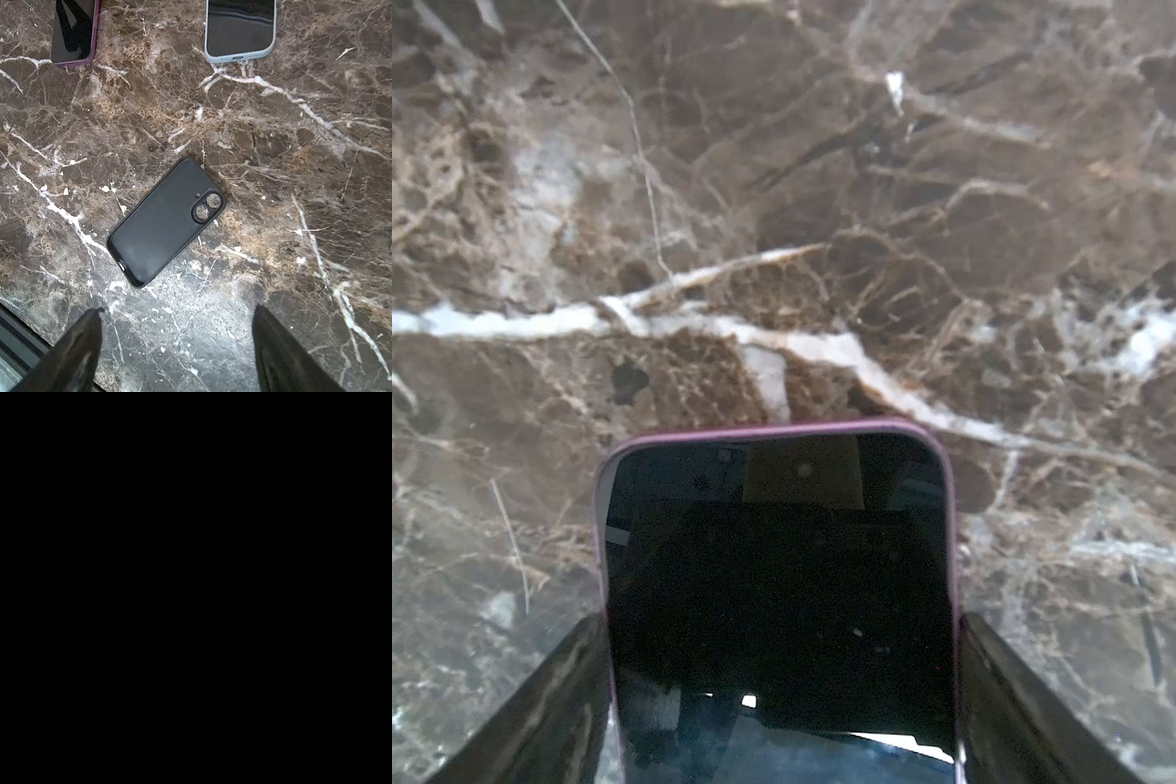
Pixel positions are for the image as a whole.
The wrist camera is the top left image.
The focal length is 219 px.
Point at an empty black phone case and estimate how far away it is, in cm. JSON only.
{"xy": [165, 220], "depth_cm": 25.8}
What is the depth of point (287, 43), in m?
0.231
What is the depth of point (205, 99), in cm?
25.3
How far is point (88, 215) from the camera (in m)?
0.292
